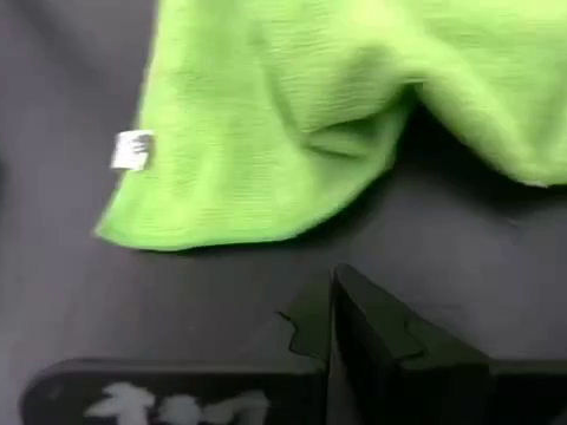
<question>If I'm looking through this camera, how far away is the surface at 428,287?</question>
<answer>4.7 inches</answer>
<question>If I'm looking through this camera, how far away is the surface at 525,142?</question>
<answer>4.3 inches</answer>
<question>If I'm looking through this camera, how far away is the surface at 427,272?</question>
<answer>4.7 inches</answer>
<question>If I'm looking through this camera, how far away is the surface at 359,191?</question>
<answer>5.5 inches</answer>
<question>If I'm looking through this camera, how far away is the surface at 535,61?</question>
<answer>4.5 inches</answer>
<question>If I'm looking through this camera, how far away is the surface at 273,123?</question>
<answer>5.9 inches</answer>
